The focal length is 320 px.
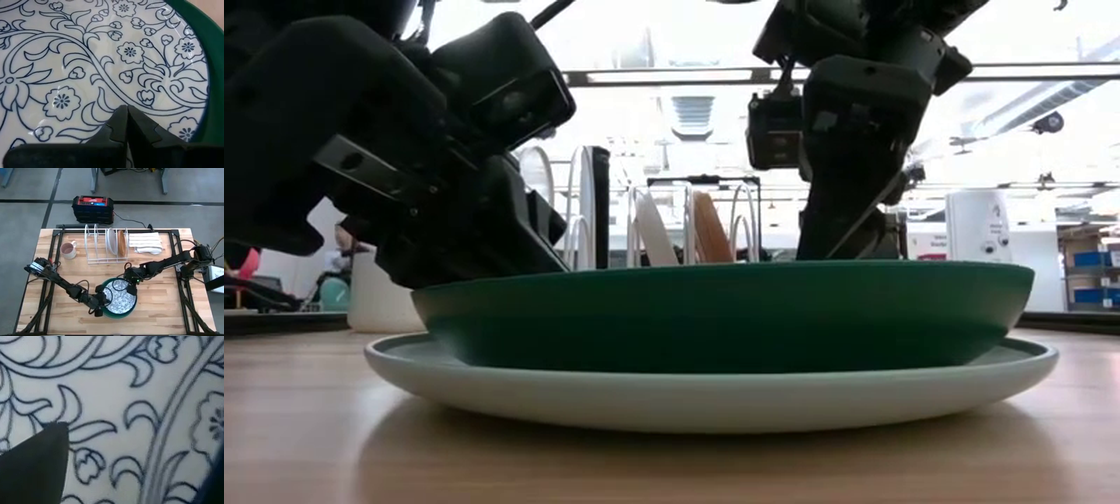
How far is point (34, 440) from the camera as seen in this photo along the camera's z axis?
91 millimetres

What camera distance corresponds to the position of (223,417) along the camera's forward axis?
119 mm

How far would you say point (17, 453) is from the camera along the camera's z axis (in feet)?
0.270

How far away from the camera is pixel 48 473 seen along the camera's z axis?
0.283ft

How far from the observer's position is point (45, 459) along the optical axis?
0.083 metres
